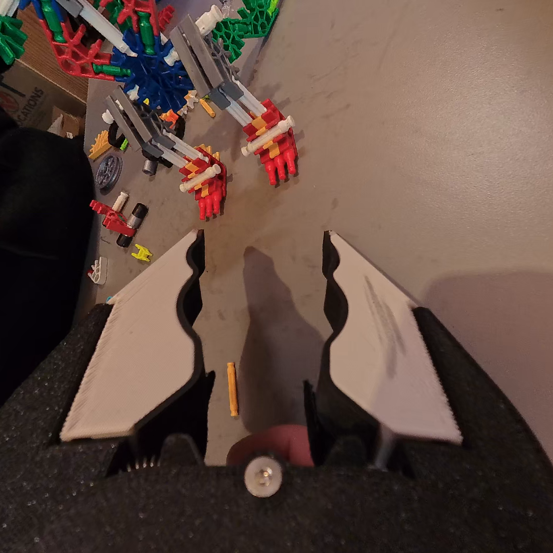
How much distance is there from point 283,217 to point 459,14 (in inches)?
4.67

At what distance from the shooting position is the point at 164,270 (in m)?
0.104

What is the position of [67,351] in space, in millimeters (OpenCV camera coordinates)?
(-50, 18, 77)

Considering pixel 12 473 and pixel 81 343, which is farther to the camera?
pixel 81 343

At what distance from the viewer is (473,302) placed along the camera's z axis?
117 mm

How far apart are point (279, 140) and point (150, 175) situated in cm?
14.5

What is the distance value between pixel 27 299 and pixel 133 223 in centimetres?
10.6

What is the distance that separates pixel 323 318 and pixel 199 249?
66 mm

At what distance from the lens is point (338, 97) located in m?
0.173

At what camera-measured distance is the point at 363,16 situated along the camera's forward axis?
17.6cm

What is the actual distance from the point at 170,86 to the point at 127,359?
5.58 inches

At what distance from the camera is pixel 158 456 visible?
0.217 ft

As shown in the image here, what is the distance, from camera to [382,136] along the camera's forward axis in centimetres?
15.3

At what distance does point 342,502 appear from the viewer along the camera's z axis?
0.050 meters

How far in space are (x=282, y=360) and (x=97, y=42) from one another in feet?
0.556

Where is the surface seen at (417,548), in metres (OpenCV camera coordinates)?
(0.019, 0.037, 0.046)

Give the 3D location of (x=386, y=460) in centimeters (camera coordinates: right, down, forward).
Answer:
(2.2, 3.7, 6.7)

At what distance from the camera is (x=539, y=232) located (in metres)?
0.111

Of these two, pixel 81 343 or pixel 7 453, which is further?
pixel 81 343

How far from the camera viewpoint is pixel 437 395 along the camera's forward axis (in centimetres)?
7.0
